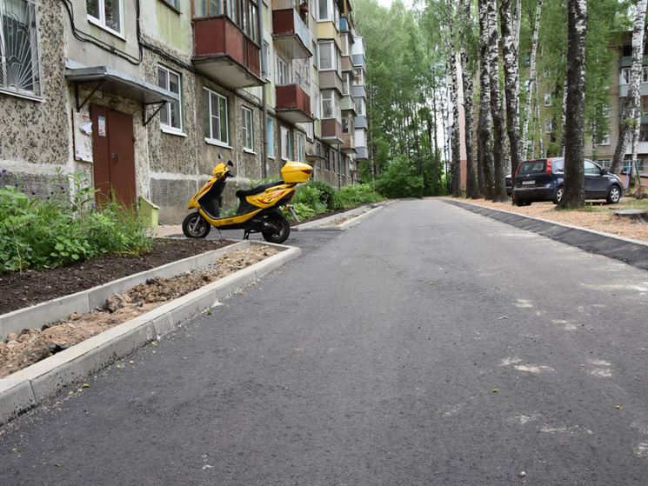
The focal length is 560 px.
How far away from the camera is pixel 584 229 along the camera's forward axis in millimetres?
9856

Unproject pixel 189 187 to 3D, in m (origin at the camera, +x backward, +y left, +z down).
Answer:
(-15.98, 3.84, -1.59)

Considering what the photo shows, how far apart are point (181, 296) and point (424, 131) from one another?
68.0 m

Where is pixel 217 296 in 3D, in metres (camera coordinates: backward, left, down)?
(-5.46, 1.04, 0.52)

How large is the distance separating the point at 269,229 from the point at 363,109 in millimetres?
45693

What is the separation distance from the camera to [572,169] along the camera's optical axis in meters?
14.2

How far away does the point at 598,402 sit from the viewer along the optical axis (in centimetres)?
278

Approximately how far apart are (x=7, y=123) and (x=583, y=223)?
10.6 meters

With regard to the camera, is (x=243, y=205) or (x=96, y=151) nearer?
(x=243, y=205)

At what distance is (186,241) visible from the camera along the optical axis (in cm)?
845

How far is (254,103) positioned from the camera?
22.2 meters

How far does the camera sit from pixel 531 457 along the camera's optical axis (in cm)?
228

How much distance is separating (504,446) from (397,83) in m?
60.1

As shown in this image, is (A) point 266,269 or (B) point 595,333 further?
(A) point 266,269

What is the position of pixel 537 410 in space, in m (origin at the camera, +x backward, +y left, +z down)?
(-2.72, -1.04, 0.81)

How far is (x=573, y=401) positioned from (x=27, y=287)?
4283 millimetres

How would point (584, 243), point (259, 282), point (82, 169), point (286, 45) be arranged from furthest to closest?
point (286, 45), point (82, 169), point (584, 243), point (259, 282)

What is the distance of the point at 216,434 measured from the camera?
2.56m

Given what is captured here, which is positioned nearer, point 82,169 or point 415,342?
point 415,342

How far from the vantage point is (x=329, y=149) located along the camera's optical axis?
40749mm

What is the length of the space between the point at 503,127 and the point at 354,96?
27669mm

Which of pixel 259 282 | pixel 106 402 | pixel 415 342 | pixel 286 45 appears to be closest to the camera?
pixel 106 402

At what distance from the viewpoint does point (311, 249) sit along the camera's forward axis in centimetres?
959
